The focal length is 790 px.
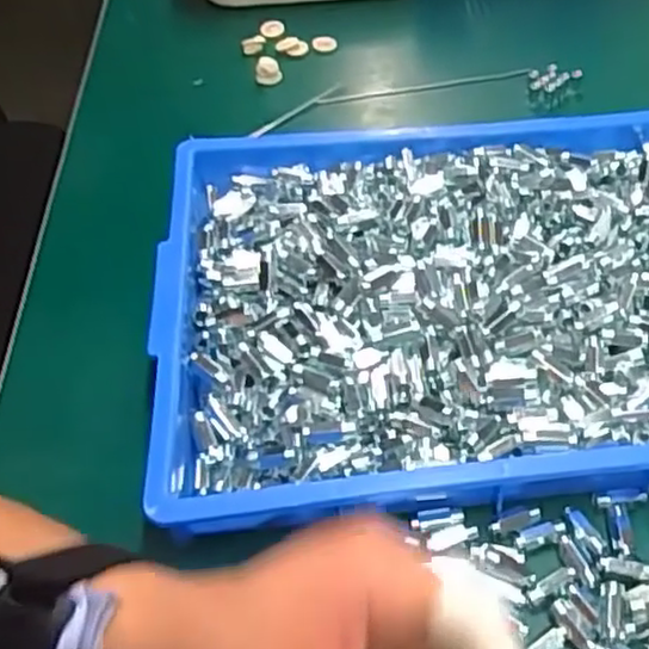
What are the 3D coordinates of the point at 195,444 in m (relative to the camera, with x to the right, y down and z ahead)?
(-0.068, 0.065, 0.436)

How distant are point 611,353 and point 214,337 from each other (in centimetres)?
22.9

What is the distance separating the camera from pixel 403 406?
1.376 ft

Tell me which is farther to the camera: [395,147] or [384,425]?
[395,147]

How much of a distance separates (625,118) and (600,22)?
0.298m

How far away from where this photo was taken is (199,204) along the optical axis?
0.555 metres

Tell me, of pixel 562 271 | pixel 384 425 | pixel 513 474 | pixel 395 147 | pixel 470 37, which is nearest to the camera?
pixel 513 474

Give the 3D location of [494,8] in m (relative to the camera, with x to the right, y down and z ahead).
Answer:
(0.172, -0.317, 0.799)

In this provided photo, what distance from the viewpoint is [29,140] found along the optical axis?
1.245 meters

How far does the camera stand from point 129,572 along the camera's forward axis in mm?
303

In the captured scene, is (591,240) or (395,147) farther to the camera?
(395,147)

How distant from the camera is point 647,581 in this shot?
1.201 feet

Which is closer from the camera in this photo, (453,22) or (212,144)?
(212,144)

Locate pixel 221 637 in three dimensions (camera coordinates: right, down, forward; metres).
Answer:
(-0.034, 0.104, 0.265)

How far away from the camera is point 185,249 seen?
1.679ft

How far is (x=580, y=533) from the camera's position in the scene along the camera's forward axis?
0.390 m

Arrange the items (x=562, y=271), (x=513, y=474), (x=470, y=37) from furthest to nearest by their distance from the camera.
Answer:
(x=470, y=37) > (x=562, y=271) > (x=513, y=474)

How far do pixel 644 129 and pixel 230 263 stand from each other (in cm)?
31.2

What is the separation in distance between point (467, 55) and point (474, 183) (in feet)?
1.046

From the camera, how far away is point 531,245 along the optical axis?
481 millimetres

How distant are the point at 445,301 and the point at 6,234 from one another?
39.88 inches

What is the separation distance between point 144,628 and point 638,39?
74.2 centimetres

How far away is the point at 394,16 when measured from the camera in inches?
30.99
